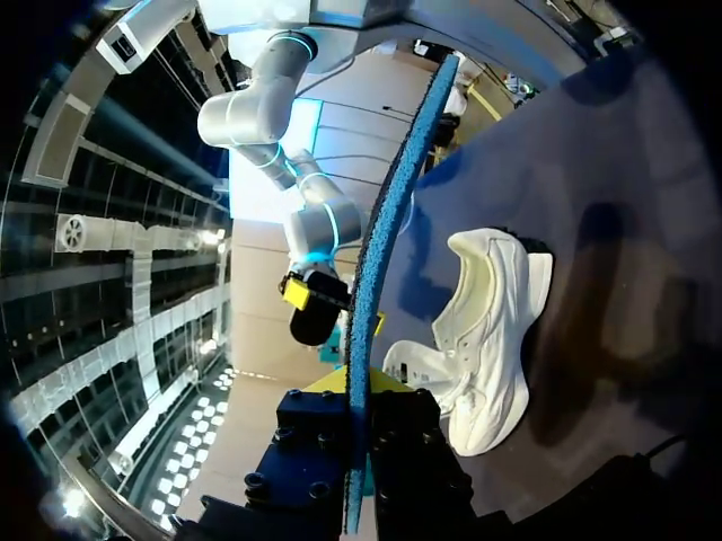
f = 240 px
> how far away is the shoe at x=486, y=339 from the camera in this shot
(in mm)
201 millimetres
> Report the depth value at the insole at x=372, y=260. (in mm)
72 millimetres
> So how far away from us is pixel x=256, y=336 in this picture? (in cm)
247.1 centimetres
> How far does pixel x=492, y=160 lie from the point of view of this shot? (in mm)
333 millimetres
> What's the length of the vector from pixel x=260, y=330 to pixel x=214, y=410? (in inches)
158.9 inches
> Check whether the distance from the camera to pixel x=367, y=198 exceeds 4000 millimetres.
No
